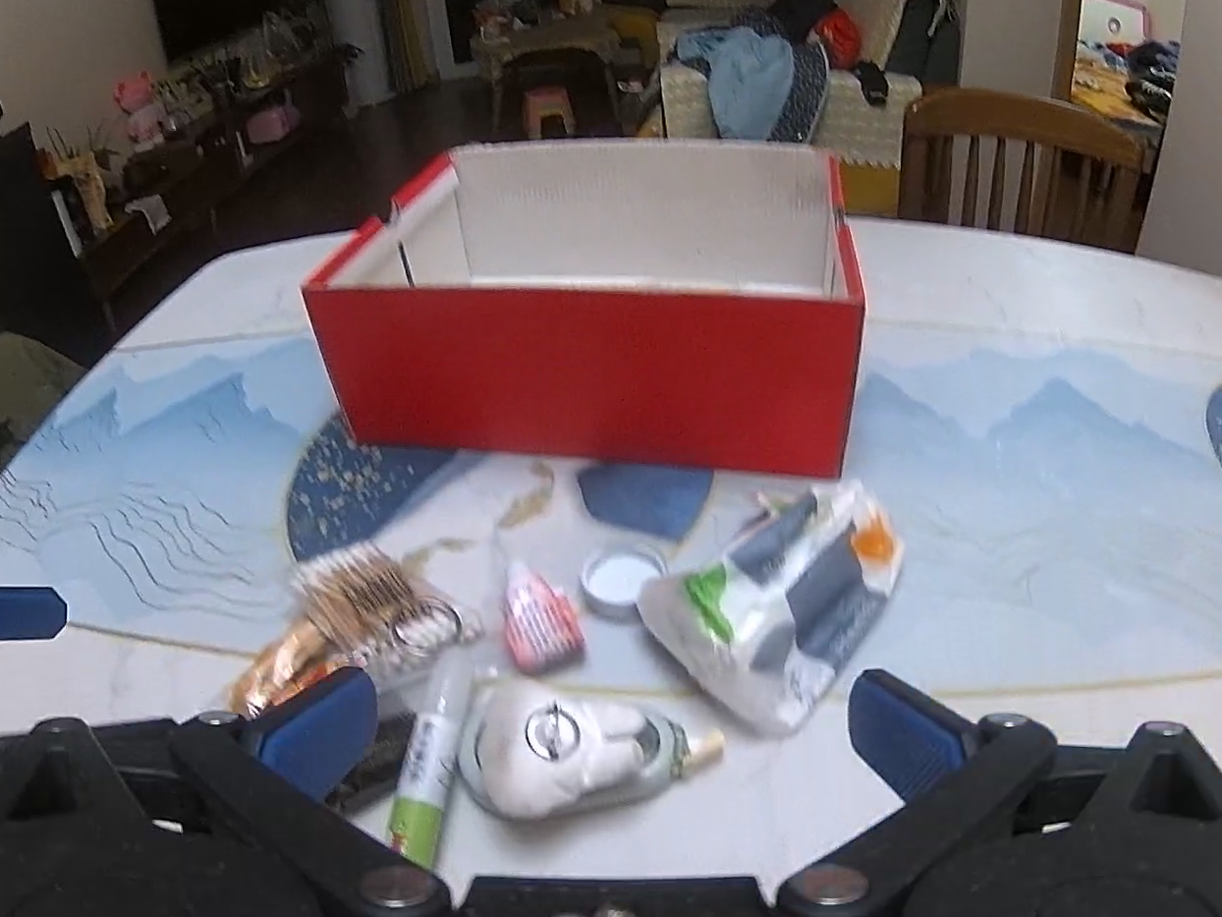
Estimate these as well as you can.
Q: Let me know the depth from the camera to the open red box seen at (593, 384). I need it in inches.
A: 13.9 in
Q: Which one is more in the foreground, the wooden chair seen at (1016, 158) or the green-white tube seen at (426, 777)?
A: the green-white tube
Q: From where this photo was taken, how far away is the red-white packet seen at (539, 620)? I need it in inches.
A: 11.6 in
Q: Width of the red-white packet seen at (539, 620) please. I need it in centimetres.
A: 3.2 cm
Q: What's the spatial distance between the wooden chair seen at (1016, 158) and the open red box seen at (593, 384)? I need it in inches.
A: 43.4 in
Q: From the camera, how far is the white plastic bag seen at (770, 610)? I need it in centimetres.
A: 26.5 cm
